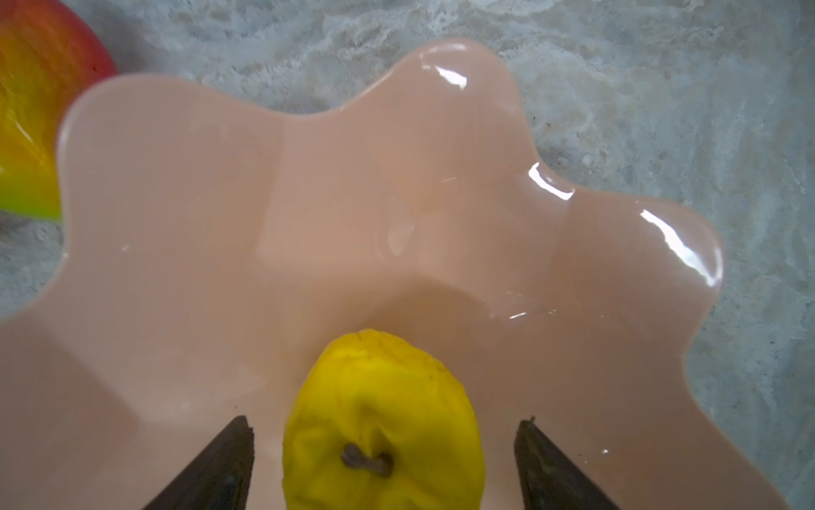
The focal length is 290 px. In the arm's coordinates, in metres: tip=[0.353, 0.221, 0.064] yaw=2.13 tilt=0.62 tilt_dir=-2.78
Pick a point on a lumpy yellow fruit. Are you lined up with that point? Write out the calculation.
Lumpy yellow fruit: at (383, 419)
Spot straight below the gripper: (394, 428)
Error right in the image ≈ -0.005 m
Error up in the image ≈ 0.007 m
Image right, in the arm's axes = (cos(yaw), sin(yaw)) = (cos(2.13), sin(2.13)) = (-0.531, 0.848)
Image up, in the arm's axes = (-sin(yaw), cos(yaw)) = (-0.848, -0.531)
Move = error right × image right + error up × image up = -0.005 × (-0.531, 0.848) + 0.007 × (-0.848, -0.531) = (-0.003, -0.008) m
Target = tip + move = (0.353, 0.221) + (-0.003, -0.008) = (0.350, 0.213) m
Distance to move = √((-0.003)² + (-0.008)²) = 0.009 m
Lined up (within 0.02 m)? 0.009 < 0.02, so yes
